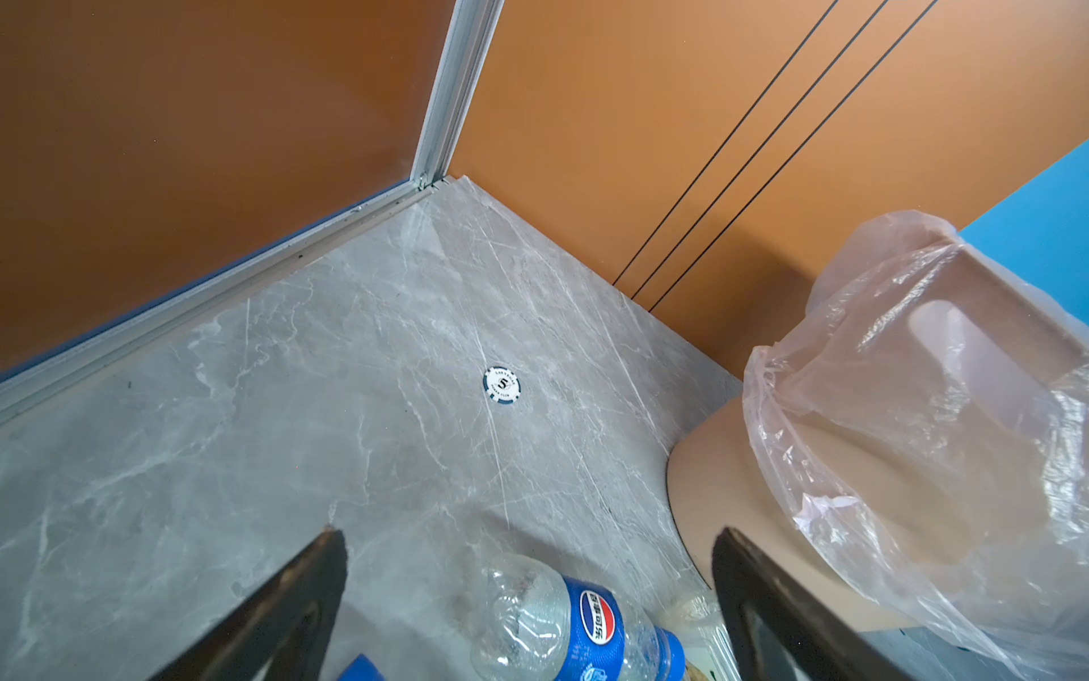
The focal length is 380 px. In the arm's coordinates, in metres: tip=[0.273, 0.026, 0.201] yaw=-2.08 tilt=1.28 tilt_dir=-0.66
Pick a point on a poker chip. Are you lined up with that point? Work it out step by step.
Poker chip: at (501, 381)
Where the gripper would land if lowered vertically: (368, 659)
Error right in the image ≈ 0.068 m
Error up in the image ≈ 0.206 m
Image right, in the arm's axes = (cos(yaw), sin(yaw)) = (cos(-2.08), sin(-2.08)) = (-0.487, -0.873)
Image up, in the arm's axes = (-sin(yaw), cos(yaw)) = (0.873, -0.487)
Move = error right · image right + error up · image up = 0.068 · (-0.487, -0.873) + 0.206 · (0.873, -0.487) = (0.147, -0.160) m
Goal = tip + move = (0.273, 0.026) + (0.147, -0.160) = (0.420, -0.134) m
Distance to move = √(0.147² + (-0.160)²) = 0.217 m
Lined up (within 0.02 m)? 0.217 ≥ 0.02, so no
